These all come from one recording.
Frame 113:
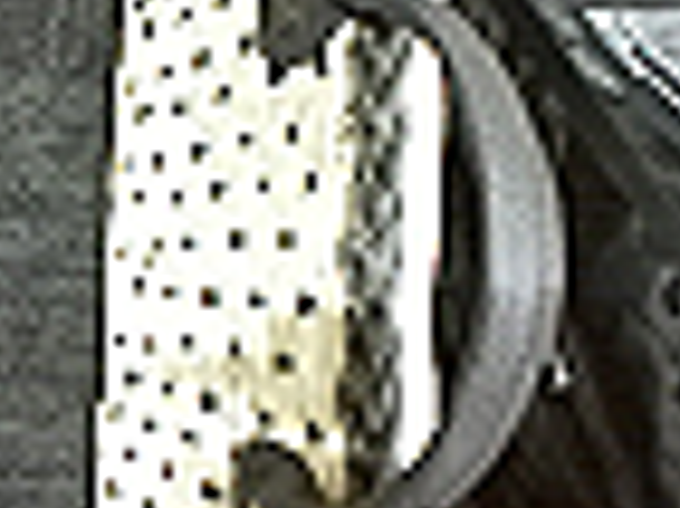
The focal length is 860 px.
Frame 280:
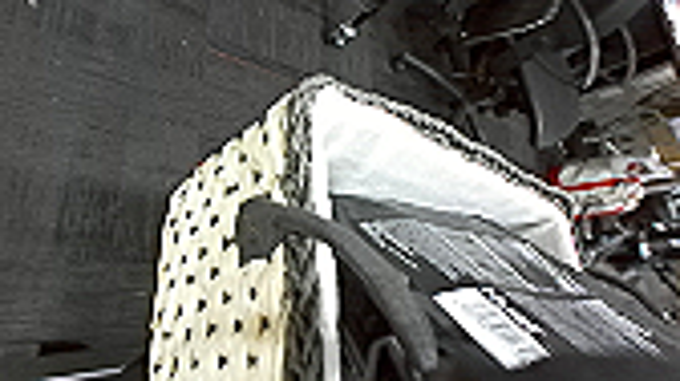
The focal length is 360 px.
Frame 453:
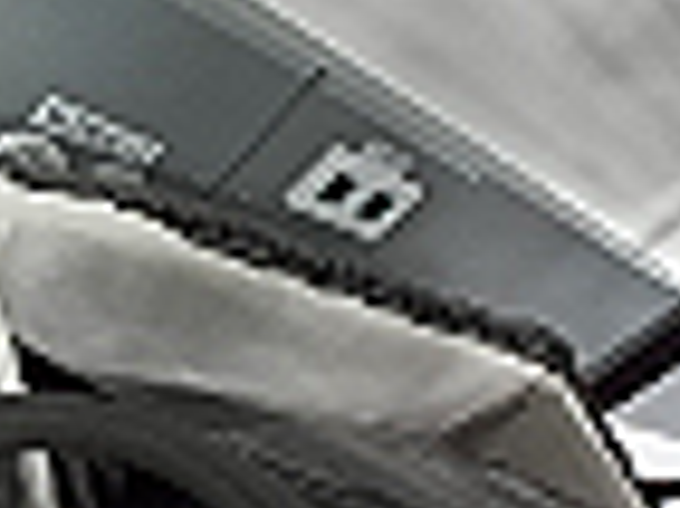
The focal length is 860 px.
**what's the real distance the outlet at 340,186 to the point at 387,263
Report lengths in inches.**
3.0 in

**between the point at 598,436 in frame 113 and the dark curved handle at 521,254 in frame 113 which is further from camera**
The point at 598,436 in frame 113

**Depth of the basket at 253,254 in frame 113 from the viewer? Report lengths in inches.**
9.8 in

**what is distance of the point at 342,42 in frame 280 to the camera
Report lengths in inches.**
49.8 in

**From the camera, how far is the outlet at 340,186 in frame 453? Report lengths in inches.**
15.2 in

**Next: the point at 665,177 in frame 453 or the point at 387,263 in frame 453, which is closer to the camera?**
The point at 387,263 in frame 453

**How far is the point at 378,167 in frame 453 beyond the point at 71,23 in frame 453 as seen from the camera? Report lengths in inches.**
4.9 in

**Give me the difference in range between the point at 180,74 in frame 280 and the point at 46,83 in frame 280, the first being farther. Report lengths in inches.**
7.2 in

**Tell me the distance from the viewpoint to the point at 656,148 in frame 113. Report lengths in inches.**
8.9 in

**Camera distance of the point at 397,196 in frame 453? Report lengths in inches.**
16.2 in

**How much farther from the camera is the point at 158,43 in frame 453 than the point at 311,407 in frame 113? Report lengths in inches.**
2.5 in

